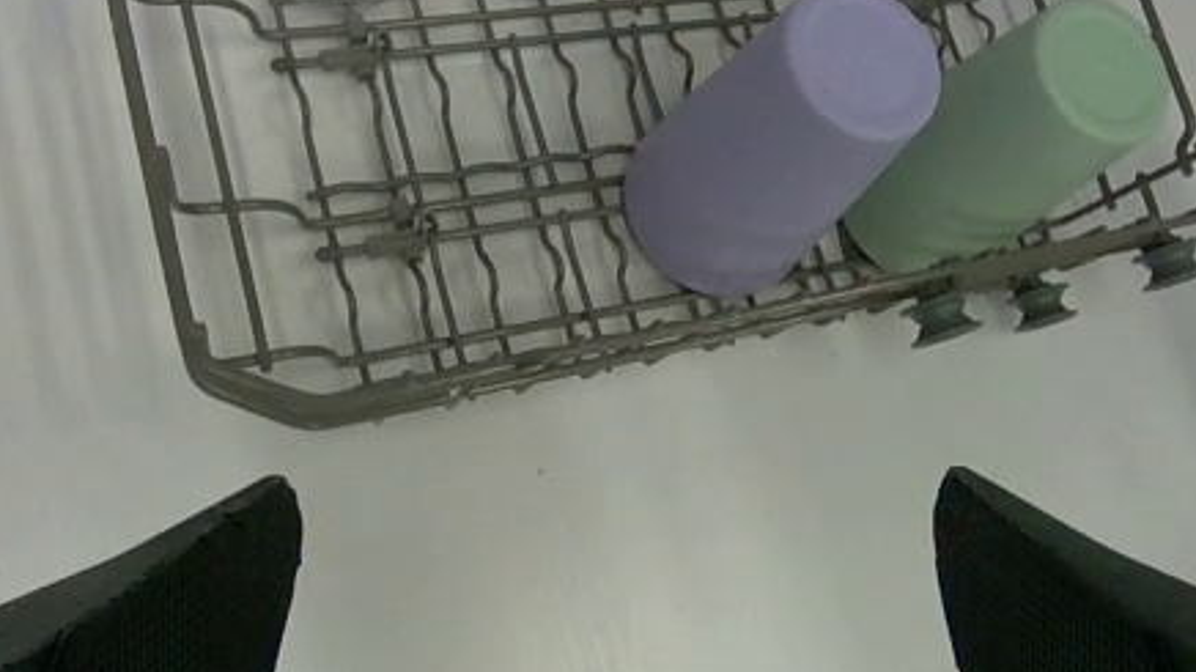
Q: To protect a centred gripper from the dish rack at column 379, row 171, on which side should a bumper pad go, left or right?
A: left
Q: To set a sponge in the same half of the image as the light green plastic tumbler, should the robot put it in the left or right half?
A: right
